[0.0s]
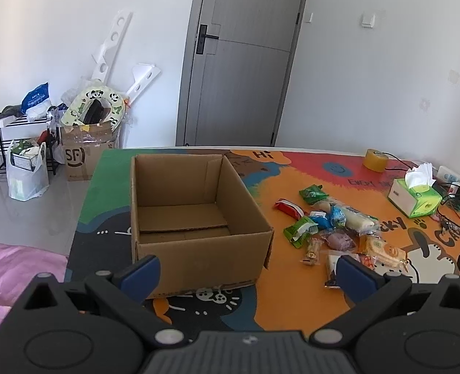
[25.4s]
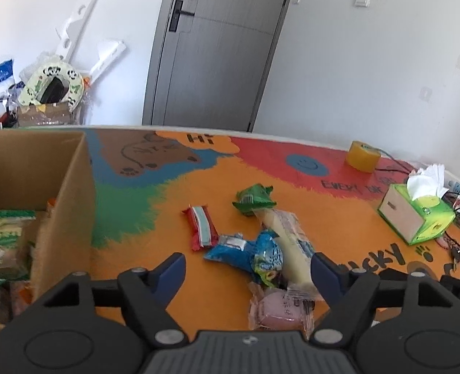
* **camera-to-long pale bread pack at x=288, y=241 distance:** 26.6 cm
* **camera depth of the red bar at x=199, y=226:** 28.3 cm
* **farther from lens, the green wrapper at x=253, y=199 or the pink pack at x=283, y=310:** the green wrapper
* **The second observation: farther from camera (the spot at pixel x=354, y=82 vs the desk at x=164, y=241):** the spot at pixel x=354, y=82
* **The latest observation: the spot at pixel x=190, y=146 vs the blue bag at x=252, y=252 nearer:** the blue bag at x=252, y=252
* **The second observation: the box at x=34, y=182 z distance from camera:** 23.2 cm
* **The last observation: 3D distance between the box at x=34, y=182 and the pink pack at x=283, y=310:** 27.5 cm
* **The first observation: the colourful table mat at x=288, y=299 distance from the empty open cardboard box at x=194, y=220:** 19.9 cm
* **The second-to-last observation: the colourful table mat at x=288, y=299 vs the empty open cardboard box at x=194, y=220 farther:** the empty open cardboard box
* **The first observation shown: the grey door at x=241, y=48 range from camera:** 187.4 cm
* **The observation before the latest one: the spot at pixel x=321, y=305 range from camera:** 32.8 cm
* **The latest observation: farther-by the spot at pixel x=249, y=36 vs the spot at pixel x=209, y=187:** 133.3 cm
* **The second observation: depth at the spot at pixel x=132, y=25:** 145.6 cm
